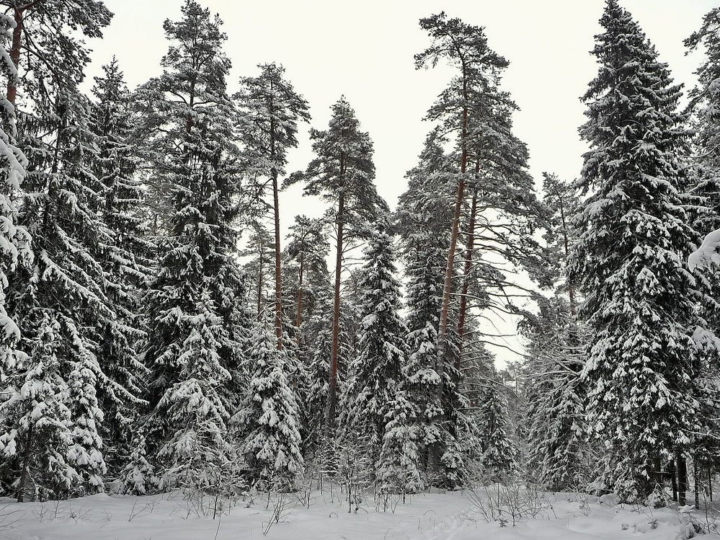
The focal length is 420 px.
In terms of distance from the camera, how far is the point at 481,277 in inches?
682

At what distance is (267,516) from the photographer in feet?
26.2

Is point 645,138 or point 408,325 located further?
point 408,325

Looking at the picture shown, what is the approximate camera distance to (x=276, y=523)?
24.0 ft

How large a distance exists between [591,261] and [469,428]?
10.4 metres

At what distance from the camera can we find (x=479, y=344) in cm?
2016

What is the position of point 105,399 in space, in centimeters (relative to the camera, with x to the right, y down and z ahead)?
(-828, 422, 1379)

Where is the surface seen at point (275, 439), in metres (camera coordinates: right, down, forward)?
(-2.88, 5.78, 14.42)

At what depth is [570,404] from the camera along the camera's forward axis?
61.0ft

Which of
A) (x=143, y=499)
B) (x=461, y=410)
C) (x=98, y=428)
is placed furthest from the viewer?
(x=461, y=410)

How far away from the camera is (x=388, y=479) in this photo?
602 inches

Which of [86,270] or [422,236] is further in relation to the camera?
[422,236]

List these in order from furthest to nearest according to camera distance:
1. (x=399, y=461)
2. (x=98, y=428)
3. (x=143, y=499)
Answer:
(x=399, y=461)
(x=98, y=428)
(x=143, y=499)

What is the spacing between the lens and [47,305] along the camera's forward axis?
444 inches

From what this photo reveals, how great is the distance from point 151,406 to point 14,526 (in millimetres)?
8403

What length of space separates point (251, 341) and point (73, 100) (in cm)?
958

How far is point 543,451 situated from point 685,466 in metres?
8.58

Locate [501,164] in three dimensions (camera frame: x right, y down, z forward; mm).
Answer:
(5547, -4160, 16586)

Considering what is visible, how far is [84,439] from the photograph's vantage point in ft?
36.8

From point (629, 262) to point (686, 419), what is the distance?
4.18m

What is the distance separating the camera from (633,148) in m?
12.3

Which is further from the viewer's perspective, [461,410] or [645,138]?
[461,410]

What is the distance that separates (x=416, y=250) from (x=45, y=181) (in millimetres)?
14196
